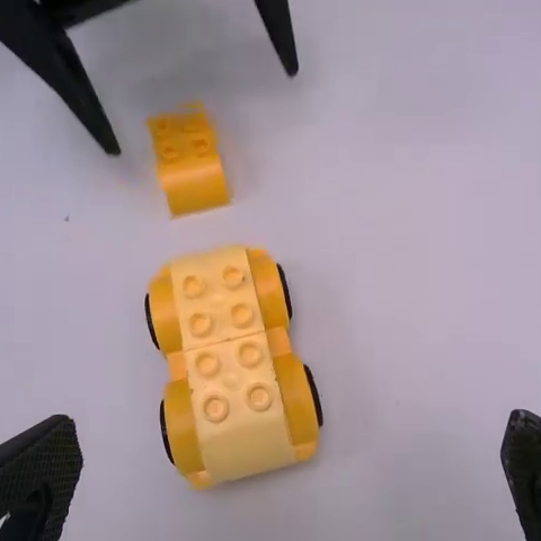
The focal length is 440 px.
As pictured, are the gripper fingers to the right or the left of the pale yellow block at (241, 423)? right
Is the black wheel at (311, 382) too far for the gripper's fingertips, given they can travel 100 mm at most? no
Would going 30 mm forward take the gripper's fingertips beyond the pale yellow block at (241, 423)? no
